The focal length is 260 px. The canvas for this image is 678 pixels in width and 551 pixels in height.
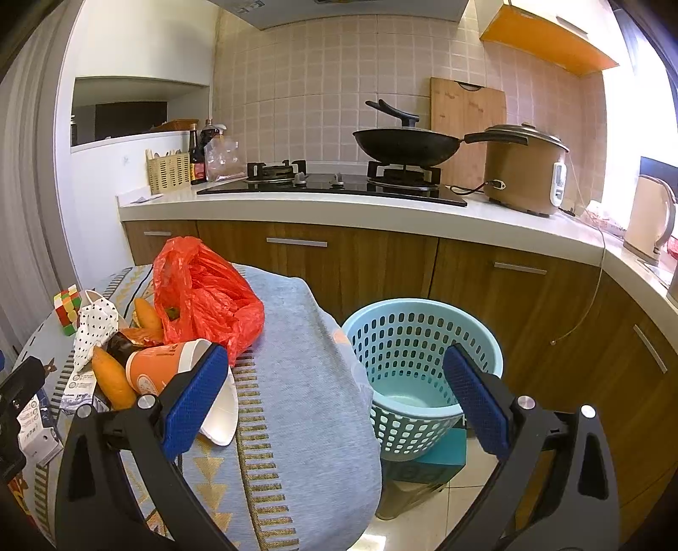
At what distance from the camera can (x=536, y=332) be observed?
50.8 centimetres

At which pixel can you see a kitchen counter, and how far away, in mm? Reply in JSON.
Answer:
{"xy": [339, 212], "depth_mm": 493}

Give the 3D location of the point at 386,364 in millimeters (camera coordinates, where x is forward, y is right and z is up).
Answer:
(528, 102, -189)

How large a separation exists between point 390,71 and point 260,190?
2.360 feet

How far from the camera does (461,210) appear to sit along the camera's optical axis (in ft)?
1.540

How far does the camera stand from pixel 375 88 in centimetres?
81.4

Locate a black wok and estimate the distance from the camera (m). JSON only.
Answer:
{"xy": [407, 145], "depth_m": 0.558}

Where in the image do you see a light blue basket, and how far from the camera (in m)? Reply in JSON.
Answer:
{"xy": [407, 348], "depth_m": 0.516}

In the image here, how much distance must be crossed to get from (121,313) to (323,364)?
13.17 inches

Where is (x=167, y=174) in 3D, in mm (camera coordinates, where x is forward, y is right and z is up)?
(756, -626, 371)

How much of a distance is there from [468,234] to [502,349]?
0.340 meters

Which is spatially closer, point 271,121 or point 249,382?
point 249,382

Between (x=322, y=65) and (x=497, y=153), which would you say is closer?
(x=497, y=153)

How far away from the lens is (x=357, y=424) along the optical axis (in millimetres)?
213

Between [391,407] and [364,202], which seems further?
[364,202]

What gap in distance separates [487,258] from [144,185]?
1.092 m

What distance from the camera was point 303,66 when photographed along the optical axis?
816 millimetres

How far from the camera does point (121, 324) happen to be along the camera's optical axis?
0.719ft

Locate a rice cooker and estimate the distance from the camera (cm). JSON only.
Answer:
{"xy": [526, 169], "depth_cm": 49.4}

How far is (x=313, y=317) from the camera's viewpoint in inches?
13.49

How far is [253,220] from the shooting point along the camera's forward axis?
0.546 metres
